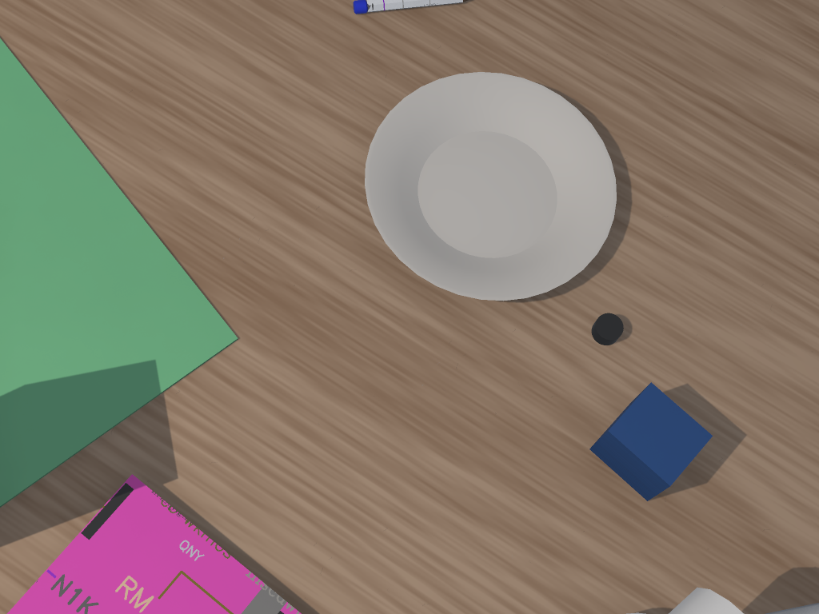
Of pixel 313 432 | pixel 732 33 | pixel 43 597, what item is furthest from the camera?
pixel 732 33

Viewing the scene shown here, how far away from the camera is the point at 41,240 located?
2.426ft

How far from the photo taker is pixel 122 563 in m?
0.661

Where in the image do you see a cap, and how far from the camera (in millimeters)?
(607, 328), 741 millimeters

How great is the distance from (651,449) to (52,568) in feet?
1.190

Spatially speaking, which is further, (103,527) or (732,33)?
(732,33)

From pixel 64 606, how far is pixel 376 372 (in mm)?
236

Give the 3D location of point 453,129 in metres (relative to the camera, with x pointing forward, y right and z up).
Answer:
(0.791, 0.031, 0.126)

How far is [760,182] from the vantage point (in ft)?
2.636

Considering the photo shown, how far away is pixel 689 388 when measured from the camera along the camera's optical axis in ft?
2.441

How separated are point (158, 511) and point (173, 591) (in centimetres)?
4.8

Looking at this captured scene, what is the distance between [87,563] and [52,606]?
30 millimetres

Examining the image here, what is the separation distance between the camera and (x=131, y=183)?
2.500ft

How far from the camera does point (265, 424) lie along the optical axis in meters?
0.711

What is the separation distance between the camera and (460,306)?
75.1cm

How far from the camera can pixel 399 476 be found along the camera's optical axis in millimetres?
707

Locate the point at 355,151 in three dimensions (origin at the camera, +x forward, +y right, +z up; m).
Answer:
(0.785, -0.038, 0.109)

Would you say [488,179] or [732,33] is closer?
[488,179]
